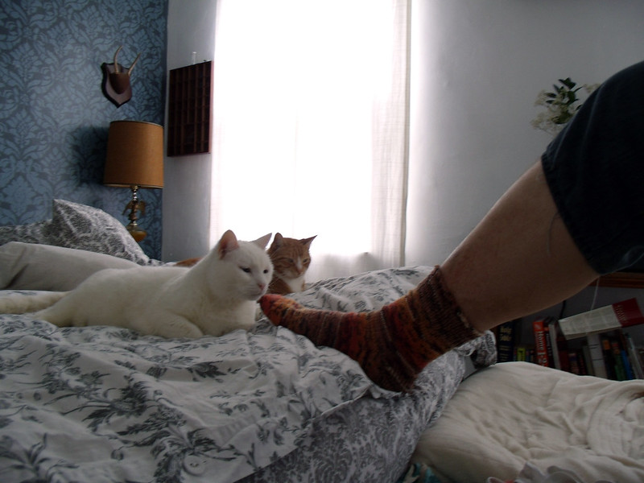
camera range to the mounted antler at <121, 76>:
2.85 m
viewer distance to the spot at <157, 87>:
3.23 m
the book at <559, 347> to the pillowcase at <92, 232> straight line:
1.81 m
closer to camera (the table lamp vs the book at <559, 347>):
The book
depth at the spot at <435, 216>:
2.48 m
